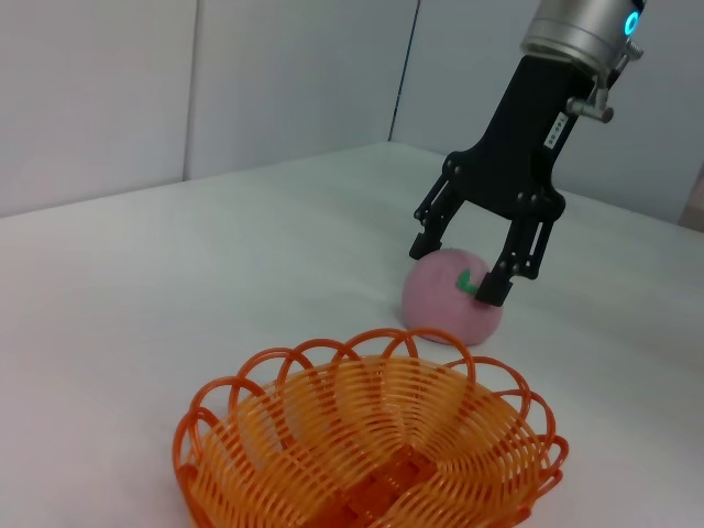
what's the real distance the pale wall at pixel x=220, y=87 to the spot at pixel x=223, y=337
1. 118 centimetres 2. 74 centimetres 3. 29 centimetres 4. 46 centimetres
3
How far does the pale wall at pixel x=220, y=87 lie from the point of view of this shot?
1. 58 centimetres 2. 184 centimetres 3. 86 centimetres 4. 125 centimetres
1
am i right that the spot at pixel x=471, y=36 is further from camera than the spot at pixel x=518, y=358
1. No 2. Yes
2
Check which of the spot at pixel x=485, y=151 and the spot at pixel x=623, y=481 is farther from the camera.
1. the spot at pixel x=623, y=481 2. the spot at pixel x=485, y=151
2
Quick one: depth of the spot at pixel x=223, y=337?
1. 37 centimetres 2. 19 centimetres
1
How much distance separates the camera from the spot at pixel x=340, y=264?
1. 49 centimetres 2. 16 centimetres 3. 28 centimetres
1
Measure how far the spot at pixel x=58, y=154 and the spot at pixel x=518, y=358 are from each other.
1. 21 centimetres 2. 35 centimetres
2
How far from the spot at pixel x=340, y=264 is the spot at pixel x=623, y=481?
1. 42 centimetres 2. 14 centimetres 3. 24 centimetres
3
